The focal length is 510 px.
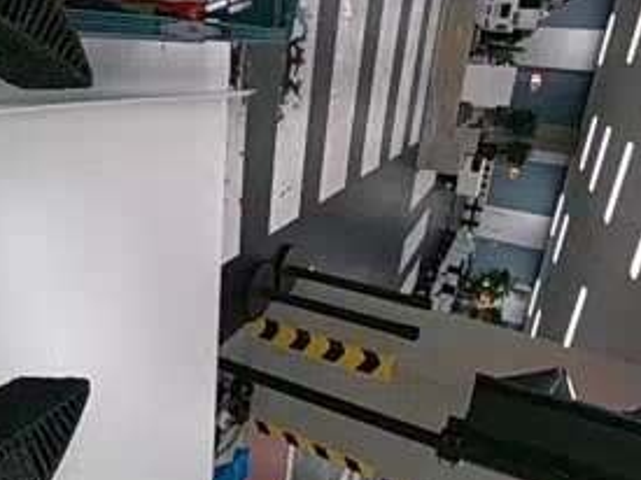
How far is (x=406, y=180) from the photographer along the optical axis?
6.282 m

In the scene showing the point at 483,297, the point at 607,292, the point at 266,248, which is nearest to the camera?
the point at 266,248

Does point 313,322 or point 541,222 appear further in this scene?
point 541,222

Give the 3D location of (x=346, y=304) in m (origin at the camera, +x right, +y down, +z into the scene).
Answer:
(0.162, 0.424, 3.378)

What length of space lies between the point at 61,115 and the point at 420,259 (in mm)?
8951

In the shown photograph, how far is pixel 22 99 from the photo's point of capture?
14.92 inches

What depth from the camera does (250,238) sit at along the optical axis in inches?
101.92

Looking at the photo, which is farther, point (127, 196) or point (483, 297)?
point (483, 297)

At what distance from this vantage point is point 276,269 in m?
2.985

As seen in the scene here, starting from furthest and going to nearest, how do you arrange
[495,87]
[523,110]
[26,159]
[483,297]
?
[523,110] > [483,297] > [495,87] > [26,159]

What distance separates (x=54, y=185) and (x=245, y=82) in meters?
1.864

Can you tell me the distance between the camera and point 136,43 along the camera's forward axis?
0.484 meters

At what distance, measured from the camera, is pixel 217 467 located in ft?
9.036

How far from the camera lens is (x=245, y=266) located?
8.554 ft

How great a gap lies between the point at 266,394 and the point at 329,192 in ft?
4.801

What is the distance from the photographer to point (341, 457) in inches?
110.60

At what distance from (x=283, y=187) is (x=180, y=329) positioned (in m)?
2.164

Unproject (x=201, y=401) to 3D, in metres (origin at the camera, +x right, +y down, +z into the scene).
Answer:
(-0.191, 0.260, 0.799)

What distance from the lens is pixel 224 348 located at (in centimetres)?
260.4

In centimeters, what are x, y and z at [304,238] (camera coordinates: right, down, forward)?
(-11.4, -0.8, 333.3)

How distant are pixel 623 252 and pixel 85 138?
7404mm

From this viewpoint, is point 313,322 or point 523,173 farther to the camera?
point 523,173

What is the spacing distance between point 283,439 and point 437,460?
2.829ft
